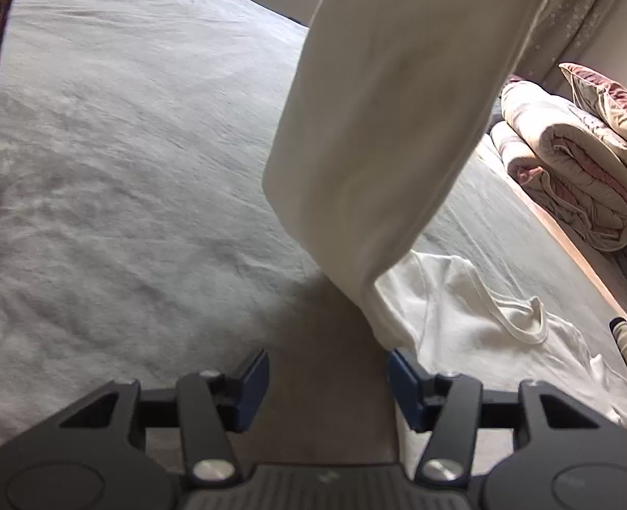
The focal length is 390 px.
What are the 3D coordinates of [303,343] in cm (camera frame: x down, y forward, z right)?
(5.2, 22.6, -0.6)

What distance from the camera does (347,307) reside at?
0.883 ft

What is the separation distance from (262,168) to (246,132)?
6.8 centimetres

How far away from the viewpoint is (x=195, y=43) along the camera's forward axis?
56.0 centimetres

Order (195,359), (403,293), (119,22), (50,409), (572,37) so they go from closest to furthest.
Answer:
(50,409) → (195,359) → (403,293) → (119,22) → (572,37)

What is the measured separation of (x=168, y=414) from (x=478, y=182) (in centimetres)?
78.1

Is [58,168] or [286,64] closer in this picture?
[58,168]

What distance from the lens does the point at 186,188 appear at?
10.90 inches

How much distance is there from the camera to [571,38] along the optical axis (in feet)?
5.972

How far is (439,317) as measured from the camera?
0.307 m

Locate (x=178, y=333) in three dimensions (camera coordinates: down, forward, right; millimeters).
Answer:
(39, 189, -69)

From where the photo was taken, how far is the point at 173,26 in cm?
58.1

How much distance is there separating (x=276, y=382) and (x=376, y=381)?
0.224ft

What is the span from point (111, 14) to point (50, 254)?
1.839 ft

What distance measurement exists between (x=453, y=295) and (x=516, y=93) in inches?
48.06

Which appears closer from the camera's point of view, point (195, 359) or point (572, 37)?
point (195, 359)

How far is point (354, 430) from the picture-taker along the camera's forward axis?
19.7cm

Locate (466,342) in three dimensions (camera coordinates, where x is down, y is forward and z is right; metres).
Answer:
(0.073, 0.303, 0.128)

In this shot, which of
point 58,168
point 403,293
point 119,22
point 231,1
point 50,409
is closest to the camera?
point 50,409

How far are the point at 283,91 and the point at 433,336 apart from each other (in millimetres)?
430

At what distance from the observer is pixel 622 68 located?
1.513 metres

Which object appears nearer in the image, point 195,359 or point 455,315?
point 195,359

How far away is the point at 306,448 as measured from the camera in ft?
0.573
